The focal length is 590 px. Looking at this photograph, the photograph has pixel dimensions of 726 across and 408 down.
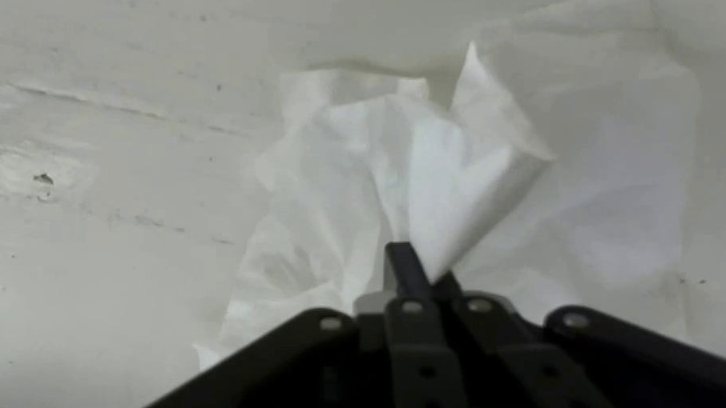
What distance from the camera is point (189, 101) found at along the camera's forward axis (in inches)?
7.09

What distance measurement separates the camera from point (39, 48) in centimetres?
17.6

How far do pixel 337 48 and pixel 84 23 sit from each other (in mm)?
78

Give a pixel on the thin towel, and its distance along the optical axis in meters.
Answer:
(433,178), 0.158 meters

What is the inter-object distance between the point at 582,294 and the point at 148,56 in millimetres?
152

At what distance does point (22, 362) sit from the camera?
0.22m

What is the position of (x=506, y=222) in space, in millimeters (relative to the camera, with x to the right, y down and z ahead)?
(41, 5, 173)

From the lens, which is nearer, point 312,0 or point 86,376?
point 312,0

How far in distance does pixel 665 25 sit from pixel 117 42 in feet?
0.51

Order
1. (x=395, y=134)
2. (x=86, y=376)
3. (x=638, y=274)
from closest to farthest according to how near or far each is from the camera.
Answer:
(x=395, y=134) → (x=638, y=274) → (x=86, y=376)

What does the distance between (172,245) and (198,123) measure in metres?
0.04

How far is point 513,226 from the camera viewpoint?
0.572 ft

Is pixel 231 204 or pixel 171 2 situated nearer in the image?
pixel 171 2

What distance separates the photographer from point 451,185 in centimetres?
15.6

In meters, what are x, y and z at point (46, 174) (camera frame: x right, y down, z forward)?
(-0.108, -0.010, 0.191)

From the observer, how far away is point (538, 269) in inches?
7.16

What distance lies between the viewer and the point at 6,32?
0.17 meters

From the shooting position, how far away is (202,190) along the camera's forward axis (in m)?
0.19
